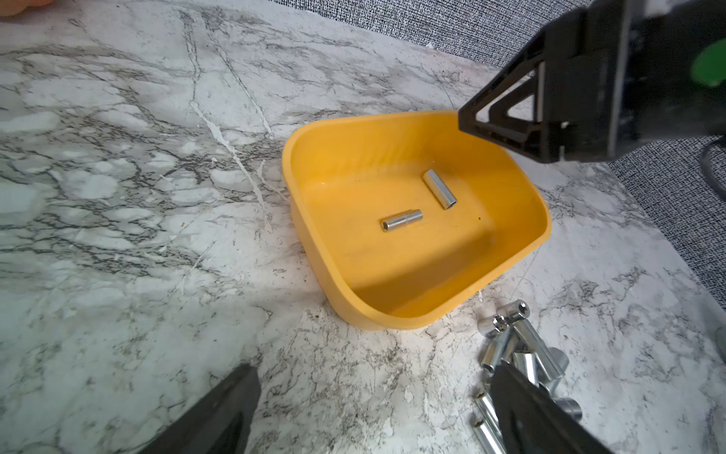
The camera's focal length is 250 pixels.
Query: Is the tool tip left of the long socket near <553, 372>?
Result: Yes
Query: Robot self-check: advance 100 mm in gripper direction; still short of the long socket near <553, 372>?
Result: No
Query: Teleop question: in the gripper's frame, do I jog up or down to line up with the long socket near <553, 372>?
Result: Down
